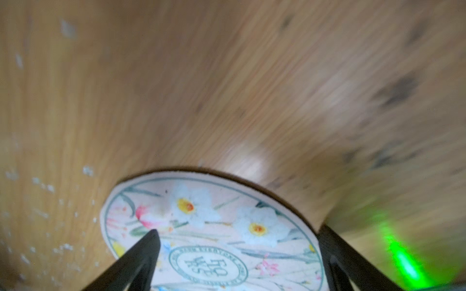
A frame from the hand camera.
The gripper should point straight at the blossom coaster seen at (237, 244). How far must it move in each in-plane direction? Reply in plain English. Getting the TCP in line with the blossom coaster takes 0.1 centimeters right and 1.3 centimeters down.
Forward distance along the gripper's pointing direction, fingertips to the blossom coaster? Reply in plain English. Moving straight along its axis, the tool tip reaches the level of the blossom coaster after 0.5 centimeters.
